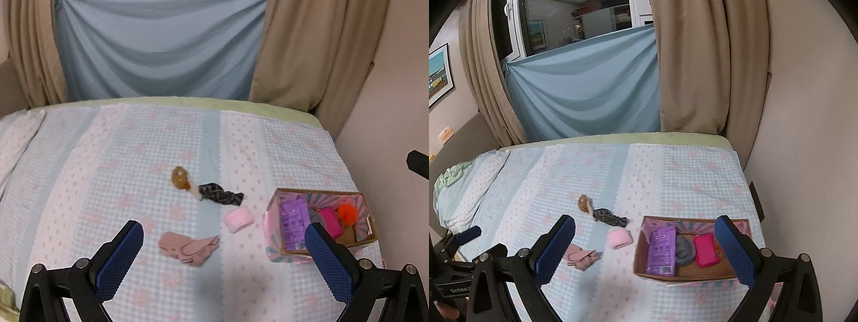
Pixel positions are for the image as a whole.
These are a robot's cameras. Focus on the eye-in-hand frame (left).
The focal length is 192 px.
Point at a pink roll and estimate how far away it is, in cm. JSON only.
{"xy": [238, 220], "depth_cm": 50.3}
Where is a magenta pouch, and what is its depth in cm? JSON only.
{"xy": [329, 224], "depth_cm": 48.2}
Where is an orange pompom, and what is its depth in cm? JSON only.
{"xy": [347, 213], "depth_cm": 49.7}
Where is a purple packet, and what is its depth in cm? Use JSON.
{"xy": [292, 224], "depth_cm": 47.3}
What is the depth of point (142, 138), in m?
0.684
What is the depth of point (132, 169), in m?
0.587
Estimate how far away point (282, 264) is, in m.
0.447
